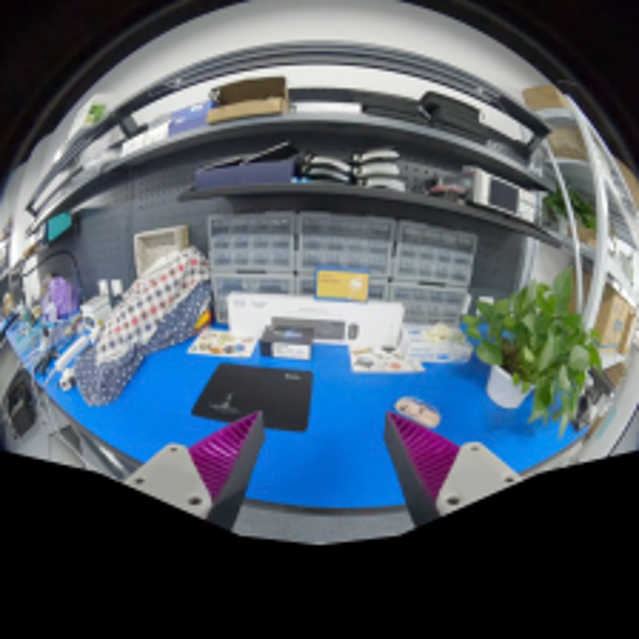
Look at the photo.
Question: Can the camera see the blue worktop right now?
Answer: yep

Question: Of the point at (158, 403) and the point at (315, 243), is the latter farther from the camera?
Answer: yep

